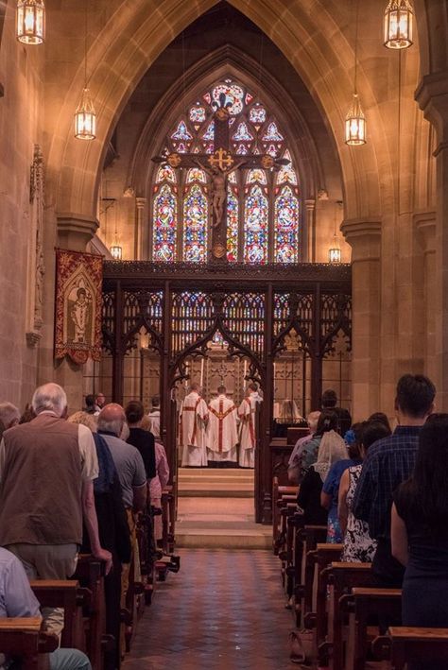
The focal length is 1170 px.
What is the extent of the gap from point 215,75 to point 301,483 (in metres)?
18.8

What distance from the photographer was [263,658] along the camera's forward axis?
26.0ft

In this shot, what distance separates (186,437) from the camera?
22562 millimetres

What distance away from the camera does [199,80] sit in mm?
26062

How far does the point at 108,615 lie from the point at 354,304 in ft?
32.4

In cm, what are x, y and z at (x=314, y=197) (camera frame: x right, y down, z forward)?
(197, -301, 2558)

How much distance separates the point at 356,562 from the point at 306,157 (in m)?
20.2

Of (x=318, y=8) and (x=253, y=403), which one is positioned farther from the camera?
(x=253, y=403)

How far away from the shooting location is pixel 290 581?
1043 centimetres

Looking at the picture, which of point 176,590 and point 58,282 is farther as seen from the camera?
point 58,282

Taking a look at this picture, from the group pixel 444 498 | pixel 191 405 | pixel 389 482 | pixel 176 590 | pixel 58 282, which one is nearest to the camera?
pixel 444 498

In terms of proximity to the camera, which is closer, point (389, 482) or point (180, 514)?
point (389, 482)

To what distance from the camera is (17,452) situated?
5.75m

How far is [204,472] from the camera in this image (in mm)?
21859

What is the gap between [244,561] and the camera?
13.3 m

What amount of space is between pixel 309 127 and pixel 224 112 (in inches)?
297

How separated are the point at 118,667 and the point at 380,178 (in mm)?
10454

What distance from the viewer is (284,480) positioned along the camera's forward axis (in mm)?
15703

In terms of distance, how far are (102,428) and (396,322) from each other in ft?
30.1

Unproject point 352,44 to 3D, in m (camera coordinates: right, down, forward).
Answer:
(1.79, -4.05, 16.36)

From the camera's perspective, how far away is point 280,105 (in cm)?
2589

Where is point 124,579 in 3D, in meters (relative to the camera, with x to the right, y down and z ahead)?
(-0.68, 1.67, 7.98)

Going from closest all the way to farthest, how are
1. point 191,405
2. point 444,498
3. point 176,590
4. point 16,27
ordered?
point 444,498 < point 176,590 < point 16,27 < point 191,405
